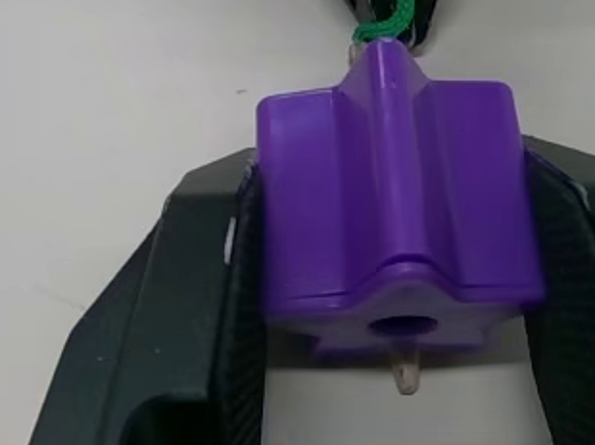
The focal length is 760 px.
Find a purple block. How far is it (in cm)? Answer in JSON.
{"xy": [400, 196], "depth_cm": 7.5}
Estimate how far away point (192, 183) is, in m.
0.08
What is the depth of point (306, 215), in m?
0.08
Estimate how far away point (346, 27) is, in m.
0.12
